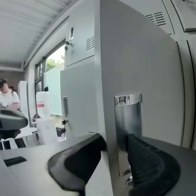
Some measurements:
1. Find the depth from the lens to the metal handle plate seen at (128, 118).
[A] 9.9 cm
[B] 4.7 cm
A
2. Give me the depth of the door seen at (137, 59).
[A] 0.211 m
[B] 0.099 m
B
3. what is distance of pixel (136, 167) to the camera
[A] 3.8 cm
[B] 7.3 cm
B
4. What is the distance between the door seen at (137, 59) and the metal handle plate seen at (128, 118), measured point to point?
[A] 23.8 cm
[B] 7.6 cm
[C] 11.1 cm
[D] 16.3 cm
B
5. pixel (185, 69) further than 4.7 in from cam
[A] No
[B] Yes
B
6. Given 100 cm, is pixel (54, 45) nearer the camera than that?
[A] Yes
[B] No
B
